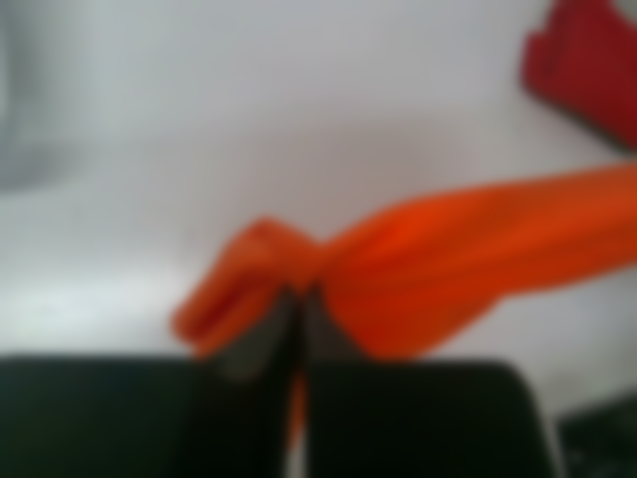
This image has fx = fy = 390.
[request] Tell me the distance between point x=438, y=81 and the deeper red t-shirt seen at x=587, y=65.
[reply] 0.229 m
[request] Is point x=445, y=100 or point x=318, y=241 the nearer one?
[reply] point x=318, y=241
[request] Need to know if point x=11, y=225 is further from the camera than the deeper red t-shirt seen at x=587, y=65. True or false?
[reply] false
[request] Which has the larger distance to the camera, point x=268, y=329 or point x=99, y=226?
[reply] point x=99, y=226
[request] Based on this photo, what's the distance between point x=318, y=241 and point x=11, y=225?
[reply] 0.300 m
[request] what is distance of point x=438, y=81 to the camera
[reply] 0.547 m
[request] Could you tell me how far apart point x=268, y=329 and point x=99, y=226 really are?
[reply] 0.353 m
